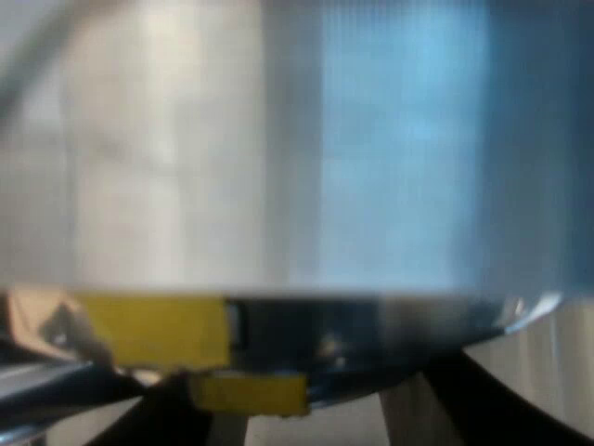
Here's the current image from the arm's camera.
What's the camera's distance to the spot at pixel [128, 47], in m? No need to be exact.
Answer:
0.19 m
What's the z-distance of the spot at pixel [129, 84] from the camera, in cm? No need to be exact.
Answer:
19 cm
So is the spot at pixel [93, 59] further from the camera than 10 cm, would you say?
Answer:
yes
